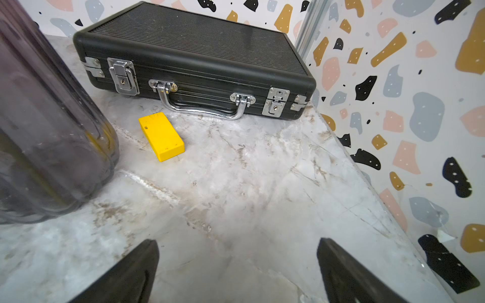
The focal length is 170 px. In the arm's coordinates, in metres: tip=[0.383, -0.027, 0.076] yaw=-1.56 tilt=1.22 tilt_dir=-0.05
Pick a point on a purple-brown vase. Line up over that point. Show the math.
Purple-brown vase: at (39, 118)
Where the gripper would land: (226, 270)
Offset right in the picture ≈ -0.117 m
Offset up in the picture ≈ 0.046 m
Picture right, in the arm's axes = (cos(yaw), sin(yaw)) = (cos(-1.56), sin(-1.56)) = (0.011, -1.000)
Picture up, in the arm's axes = (-sin(yaw), cos(yaw)) = (1.000, 0.011)
Move = offset right × picture right + offset up × picture up = -0.117 × (0.011, -1.000) + 0.046 × (1.000, 0.011) = (0.045, 0.118) m
Goal = tip + move = (0.383, -0.027) + (0.045, 0.118) = (0.428, 0.091) m
Distance to move = √(0.045² + 0.118²) = 0.126 m
Lined up before the move (within 0.02 m)? 0.126 ≥ 0.02, so no
